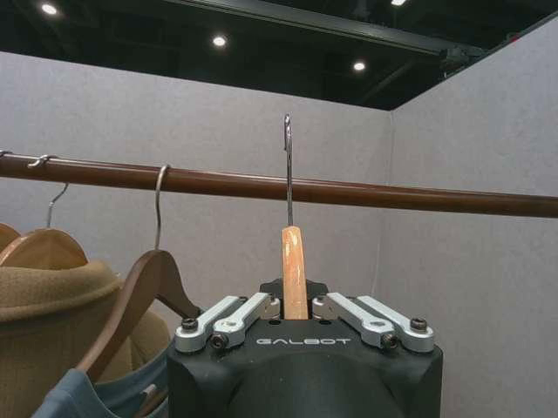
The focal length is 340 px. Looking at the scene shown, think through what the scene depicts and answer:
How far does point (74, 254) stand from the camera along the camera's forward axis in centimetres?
35.7

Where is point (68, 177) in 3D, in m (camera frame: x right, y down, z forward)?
(-0.206, -0.034, 0.337)

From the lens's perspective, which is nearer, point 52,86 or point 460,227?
point 460,227

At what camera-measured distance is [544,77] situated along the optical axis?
4.135 ft

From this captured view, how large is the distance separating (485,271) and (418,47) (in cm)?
298.3

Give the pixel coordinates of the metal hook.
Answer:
(288,166)

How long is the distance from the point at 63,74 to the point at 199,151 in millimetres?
906

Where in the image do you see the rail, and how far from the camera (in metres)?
(349, 191), 0.358 metres

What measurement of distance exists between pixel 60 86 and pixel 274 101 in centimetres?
127.3

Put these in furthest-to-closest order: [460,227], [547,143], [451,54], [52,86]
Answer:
1. [451,54]
2. [52,86]
3. [460,227]
4. [547,143]

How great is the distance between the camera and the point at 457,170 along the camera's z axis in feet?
5.44

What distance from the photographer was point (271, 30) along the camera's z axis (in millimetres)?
3570

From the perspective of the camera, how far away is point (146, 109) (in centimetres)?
205.6

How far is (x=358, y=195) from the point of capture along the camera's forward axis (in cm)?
35.9

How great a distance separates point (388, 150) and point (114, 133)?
1764mm

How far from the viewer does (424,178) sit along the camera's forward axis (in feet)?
6.25

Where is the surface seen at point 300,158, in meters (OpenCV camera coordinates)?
(0.163, -0.344, 2.189)

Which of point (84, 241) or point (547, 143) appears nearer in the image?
point (547, 143)

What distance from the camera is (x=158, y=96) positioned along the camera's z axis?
2.07 m
